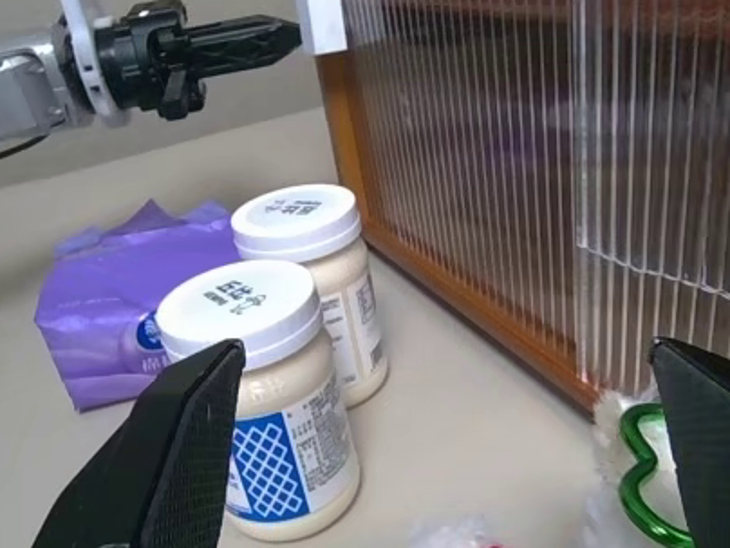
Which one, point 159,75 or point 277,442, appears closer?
point 277,442

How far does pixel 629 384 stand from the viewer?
0.259 metres

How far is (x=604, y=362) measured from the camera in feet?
0.885

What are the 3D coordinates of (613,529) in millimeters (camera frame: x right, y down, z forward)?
(53, 54, 147)

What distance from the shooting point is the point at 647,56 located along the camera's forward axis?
0.206 metres

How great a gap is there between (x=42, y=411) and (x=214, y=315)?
0.595 feet

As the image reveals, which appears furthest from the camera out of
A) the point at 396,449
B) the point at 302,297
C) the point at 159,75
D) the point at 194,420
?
the point at 159,75

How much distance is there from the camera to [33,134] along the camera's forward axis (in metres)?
0.413

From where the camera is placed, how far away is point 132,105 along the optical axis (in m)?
0.418

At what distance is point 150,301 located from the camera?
34.9cm

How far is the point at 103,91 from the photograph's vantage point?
40.0cm

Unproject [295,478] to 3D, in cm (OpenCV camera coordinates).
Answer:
(-2.5, 7.4, 25.6)

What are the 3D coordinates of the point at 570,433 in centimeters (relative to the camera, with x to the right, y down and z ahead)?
(8.6, 6.7, 29.3)

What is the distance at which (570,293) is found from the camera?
28.4 cm

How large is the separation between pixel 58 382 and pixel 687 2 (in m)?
0.349

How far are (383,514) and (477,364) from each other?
0.102 meters

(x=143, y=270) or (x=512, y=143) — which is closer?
(x=512, y=143)

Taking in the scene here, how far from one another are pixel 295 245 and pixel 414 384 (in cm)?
9.6

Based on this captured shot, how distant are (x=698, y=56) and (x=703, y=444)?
137mm

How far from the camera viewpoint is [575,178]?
25.2 cm

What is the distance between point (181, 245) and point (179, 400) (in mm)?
292

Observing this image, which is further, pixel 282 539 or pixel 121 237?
pixel 121 237

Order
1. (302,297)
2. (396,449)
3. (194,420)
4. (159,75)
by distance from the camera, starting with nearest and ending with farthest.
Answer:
(194,420) → (302,297) → (396,449) → (159,75)
